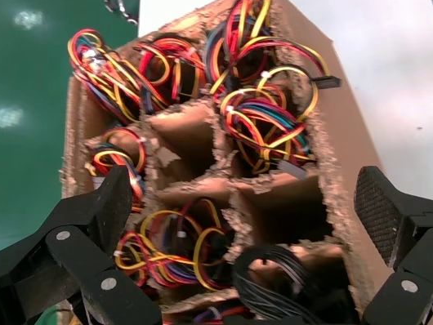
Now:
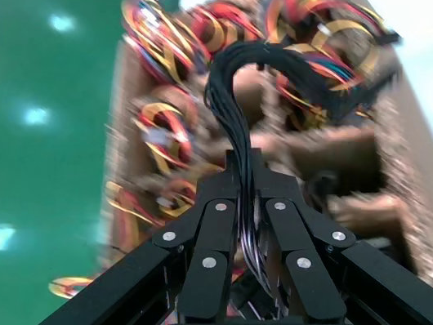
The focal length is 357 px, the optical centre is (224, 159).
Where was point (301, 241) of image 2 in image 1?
on the gripper
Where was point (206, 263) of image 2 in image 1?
on the gripper
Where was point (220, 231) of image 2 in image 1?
on the gripper
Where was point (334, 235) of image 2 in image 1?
on the gripper
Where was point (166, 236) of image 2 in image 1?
on the gripper
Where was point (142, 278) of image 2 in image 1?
on the gripper
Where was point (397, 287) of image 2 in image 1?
on the gripper
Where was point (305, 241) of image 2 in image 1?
on the gripper
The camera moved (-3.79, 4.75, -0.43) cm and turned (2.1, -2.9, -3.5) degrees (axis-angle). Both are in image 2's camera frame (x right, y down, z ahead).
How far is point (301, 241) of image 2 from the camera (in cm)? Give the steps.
In image 1: it moves with the camera, so can't triangulate
Estimated depth ≈ 10.5 cm
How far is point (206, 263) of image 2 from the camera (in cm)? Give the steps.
In image 1: it moves with the camera, so can't triangulate
Estimated depth ≈ 9.6 cm
